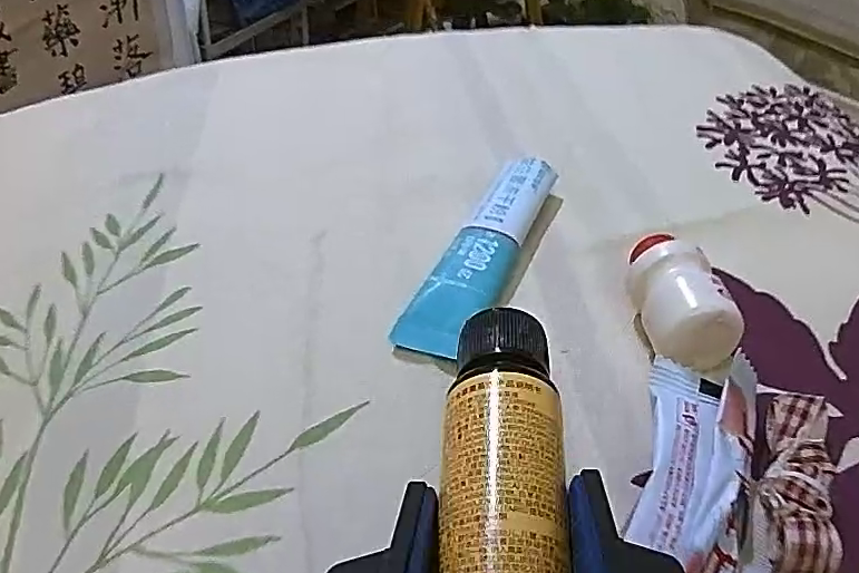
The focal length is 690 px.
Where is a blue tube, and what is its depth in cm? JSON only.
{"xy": [482, 265], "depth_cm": 20.4}
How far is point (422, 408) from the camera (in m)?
0.177
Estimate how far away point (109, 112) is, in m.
0.292
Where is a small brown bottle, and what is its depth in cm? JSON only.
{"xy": [499, 477], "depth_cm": 11.3}
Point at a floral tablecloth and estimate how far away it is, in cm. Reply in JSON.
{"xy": [104, 254], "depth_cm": 21.6}
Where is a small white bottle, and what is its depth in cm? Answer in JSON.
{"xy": [680, 299], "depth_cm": 17.7}
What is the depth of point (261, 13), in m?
1.224
